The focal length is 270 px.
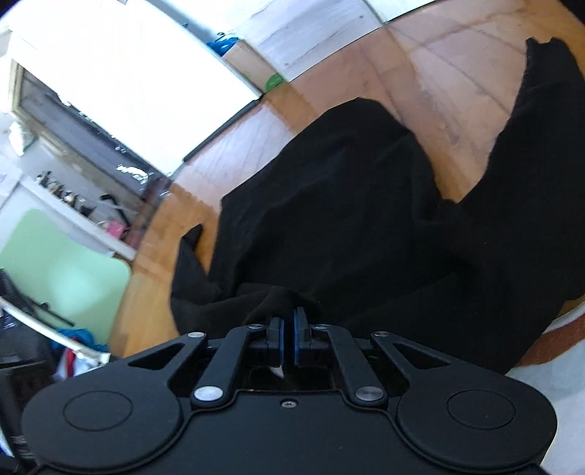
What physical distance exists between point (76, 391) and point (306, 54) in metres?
1.182

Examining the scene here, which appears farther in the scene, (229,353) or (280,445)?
(229,353)

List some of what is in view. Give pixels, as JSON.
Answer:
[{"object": "pale green panel", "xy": [61, 270]}]

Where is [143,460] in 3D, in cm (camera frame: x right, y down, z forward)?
(-2.7, 3.9, 3.4)

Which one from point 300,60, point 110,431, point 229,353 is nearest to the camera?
point 110,431

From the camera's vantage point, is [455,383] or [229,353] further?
[229,353]

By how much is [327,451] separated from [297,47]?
3.869 ft

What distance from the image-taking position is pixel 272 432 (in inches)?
1.81

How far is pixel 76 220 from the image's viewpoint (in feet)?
3.342

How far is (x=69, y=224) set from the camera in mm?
991

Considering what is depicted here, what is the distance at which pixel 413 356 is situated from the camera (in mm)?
76

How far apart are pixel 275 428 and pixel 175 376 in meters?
0.032

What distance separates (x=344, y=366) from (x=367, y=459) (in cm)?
3.2

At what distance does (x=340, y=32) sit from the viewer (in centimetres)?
76.6

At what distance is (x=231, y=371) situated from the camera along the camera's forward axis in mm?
66

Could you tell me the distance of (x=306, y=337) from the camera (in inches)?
3.84

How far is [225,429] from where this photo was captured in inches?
1.81

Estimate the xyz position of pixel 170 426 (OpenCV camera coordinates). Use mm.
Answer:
(-24, 35, 43)
